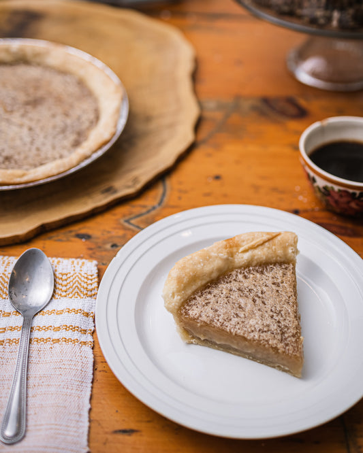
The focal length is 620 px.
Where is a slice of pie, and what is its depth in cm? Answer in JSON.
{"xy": [240, 298], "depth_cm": 43.4}
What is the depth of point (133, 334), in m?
0.420
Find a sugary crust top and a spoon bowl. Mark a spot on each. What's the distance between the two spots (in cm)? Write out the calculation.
Sugary crust top: pixel (225, 262), depth ≈ 44.7 cm
Spoon bowl: pixel (31, 282), depth ≈ 45.9 cm
Offset in the image plane ≈ 14.3 cm
Depth offset = 45.9 − 44.7 = 1.2 cm
Total distance = √(offset in the image plane² + depth offset²) = √(14.3² + 1.2²) = 14.4 cm
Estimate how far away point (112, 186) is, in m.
0.541
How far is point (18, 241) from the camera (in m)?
0.496
